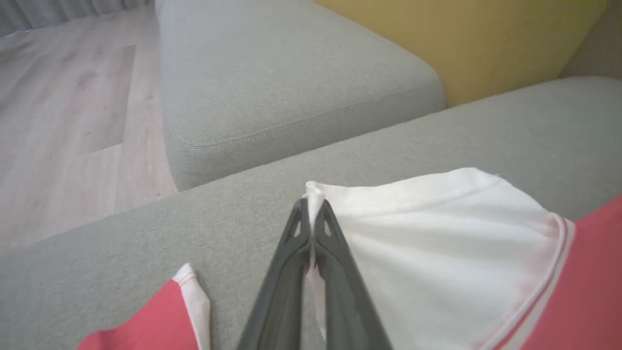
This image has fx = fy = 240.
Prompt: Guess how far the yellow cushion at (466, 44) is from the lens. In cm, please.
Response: Approx. 46.8cm.

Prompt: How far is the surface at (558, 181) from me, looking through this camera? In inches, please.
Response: Approx. 8.8in.

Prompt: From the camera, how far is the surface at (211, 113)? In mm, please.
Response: Approx. 382mm.

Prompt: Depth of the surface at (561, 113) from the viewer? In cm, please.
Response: Approx. 31.2cm.

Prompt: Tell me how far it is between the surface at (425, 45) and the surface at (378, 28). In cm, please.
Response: Approx. 18.2cm.

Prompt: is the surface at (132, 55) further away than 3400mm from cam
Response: Nope.

